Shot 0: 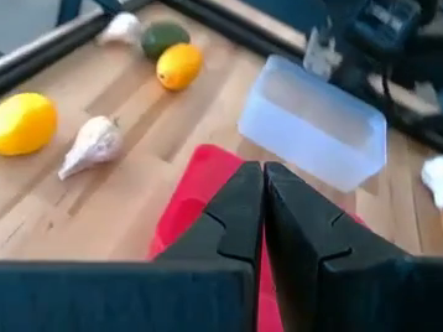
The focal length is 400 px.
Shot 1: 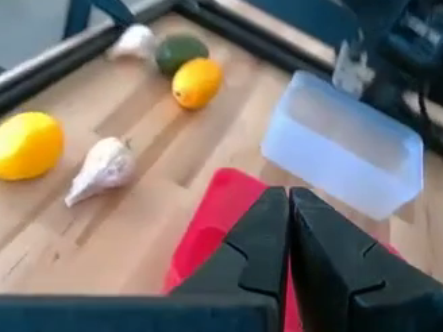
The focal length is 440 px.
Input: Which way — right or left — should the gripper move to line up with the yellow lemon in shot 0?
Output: left
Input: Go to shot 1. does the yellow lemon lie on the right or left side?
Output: left
